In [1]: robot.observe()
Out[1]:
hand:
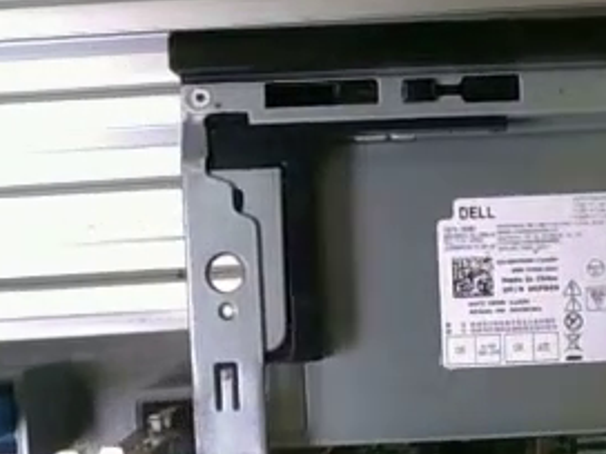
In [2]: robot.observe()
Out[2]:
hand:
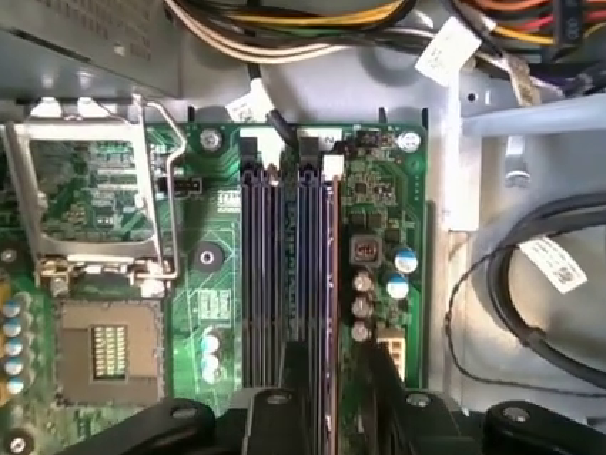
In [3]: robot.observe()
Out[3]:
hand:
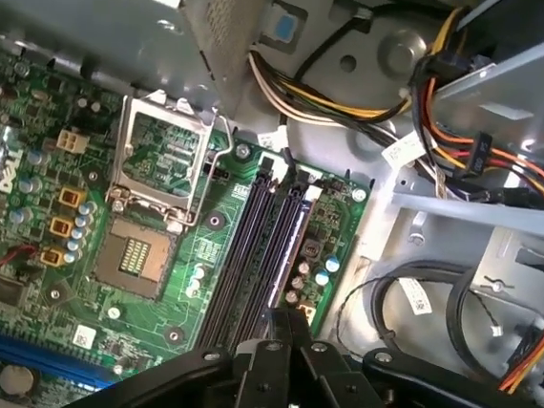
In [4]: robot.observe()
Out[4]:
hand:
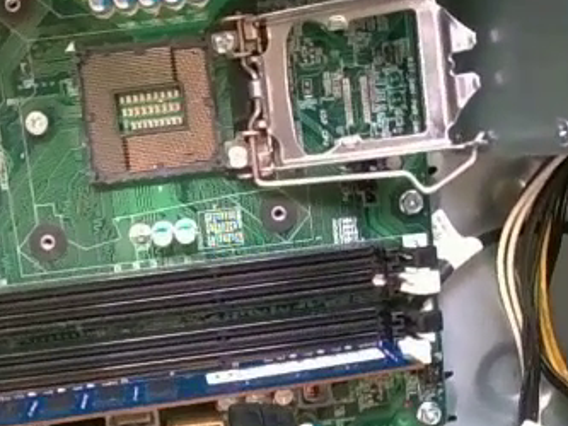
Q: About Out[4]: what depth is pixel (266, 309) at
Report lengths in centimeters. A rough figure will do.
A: Around 22 cm.
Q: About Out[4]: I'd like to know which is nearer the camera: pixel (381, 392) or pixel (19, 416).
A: Pixel (19, 416).
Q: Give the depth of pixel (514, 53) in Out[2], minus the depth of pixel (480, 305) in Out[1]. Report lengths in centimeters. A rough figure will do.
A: -3 cm.
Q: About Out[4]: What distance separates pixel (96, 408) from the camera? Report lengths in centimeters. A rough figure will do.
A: Around 18 cm.
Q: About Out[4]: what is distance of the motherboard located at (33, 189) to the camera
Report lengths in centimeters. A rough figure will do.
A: Around 21 cm.
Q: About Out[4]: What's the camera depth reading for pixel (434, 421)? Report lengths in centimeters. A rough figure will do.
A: Around 23 cm.
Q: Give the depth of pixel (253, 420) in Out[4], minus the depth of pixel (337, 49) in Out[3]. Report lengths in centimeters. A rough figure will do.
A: -7 cm.
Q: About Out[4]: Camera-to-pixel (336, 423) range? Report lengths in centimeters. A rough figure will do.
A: Around 23 cm.
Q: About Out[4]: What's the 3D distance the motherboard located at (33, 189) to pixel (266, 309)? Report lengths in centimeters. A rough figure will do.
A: Around 8 cm.
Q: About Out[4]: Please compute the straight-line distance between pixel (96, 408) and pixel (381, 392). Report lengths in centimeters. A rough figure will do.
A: Around 10 cm.
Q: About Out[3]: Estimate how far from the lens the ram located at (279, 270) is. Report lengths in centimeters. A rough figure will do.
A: Around 20 cm.
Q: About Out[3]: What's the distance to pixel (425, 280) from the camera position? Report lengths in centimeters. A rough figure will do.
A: Around 24 cm.
